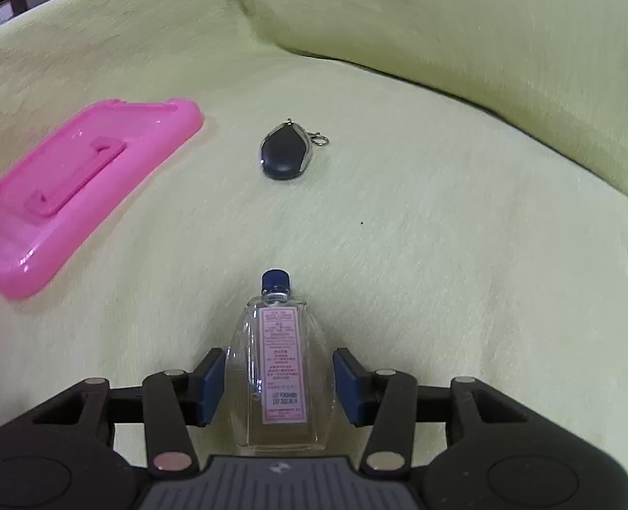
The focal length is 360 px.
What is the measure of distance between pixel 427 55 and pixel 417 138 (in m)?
0.126

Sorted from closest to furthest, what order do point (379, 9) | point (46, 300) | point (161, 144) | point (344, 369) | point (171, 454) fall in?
point (171, 454) < point (344, 369) < point (46, 300) < point (161, 144) < point (379, 9)

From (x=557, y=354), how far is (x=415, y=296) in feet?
0.296

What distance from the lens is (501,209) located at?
0.236 metres

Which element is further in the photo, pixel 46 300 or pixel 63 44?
pixel 63 44

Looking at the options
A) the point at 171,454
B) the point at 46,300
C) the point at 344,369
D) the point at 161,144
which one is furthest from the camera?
the point at 161,144

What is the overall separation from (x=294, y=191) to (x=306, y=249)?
52mm

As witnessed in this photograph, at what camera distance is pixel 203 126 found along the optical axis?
30.1 cm

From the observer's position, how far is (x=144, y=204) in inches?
9.15

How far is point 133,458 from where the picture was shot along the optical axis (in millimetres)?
118

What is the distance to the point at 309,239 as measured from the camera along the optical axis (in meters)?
0.212

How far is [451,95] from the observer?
37.2 centimetres

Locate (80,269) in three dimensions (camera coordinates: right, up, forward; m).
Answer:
(-0.148, -0.008, 0.197)

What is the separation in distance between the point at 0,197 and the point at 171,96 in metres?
0.222

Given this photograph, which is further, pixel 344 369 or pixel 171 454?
pixel 344 369

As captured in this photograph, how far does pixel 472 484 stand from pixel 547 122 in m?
0.365

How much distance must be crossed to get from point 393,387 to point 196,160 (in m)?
0.235

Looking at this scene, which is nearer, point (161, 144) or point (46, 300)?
point (46, 300)

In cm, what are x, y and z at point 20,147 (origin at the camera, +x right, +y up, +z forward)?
(-31.4, 12.3, 28.5)

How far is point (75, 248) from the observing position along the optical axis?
0.207 metres

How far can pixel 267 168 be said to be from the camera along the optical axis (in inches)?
9.69

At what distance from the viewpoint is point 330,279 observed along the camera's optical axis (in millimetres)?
193

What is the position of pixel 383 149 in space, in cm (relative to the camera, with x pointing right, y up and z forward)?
(5.7, 8.5, 28.0)
